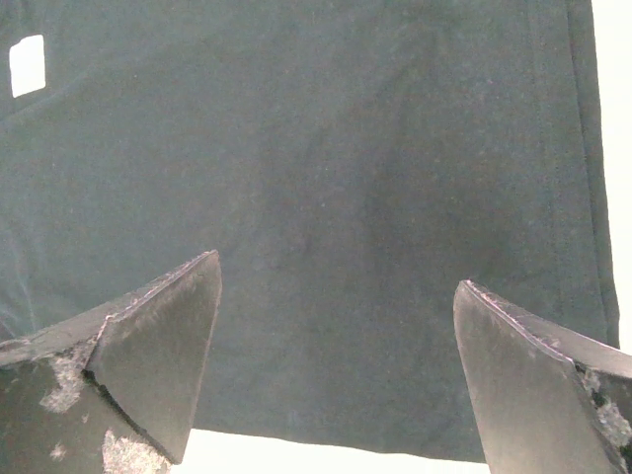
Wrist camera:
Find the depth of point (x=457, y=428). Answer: around 24.5 cm
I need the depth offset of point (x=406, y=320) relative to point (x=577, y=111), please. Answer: around 4.3 cm
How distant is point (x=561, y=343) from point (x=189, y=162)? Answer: around 30.0 cm
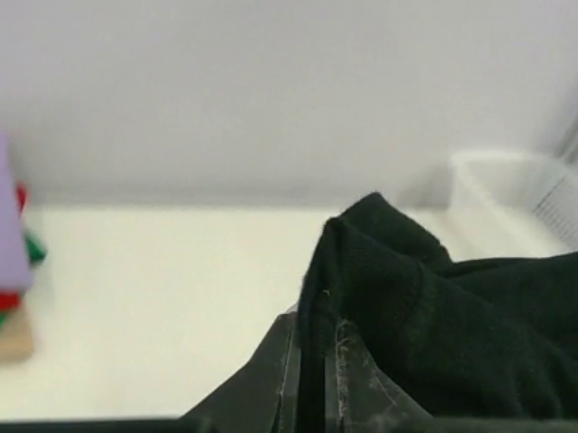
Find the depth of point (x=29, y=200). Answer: around 73.2 cm
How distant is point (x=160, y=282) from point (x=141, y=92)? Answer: around 22.1 cm
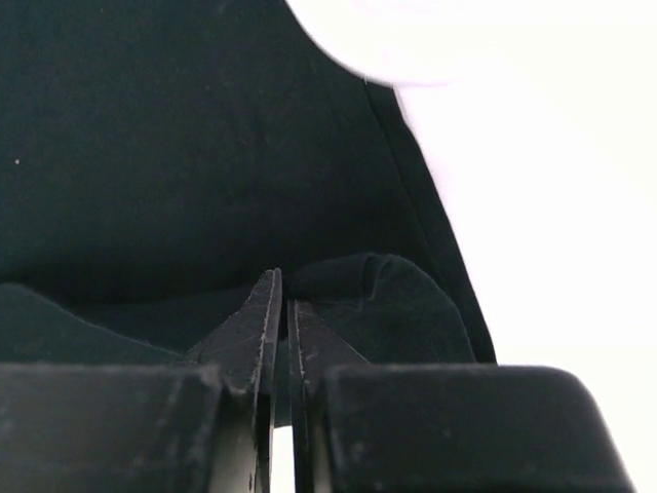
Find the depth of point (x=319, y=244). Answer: around 22.5 cm
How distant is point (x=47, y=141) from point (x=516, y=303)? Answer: around 28.9 cm
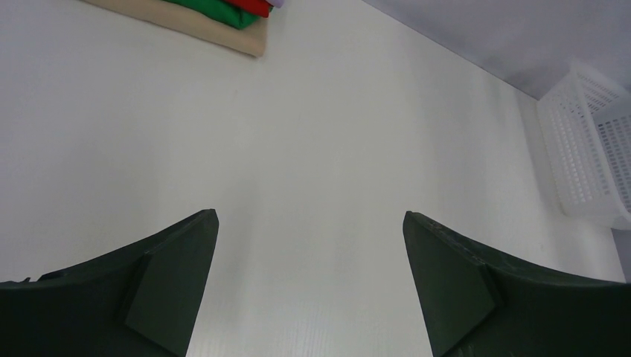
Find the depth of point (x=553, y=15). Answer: around 57.4 cm
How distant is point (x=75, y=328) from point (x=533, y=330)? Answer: around 9.0 cm
